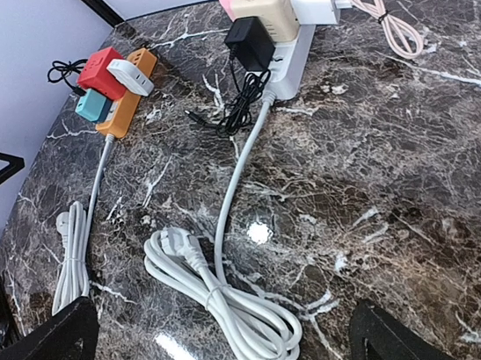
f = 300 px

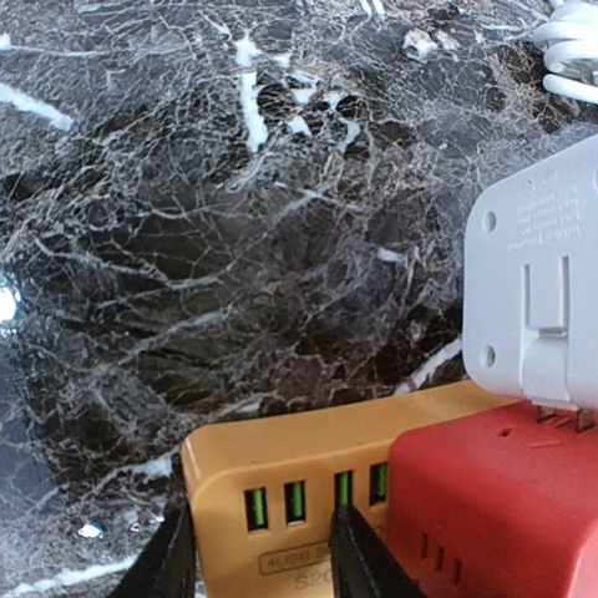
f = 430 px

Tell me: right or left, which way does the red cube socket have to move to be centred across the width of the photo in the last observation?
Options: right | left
left
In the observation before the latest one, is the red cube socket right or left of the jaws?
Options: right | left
left
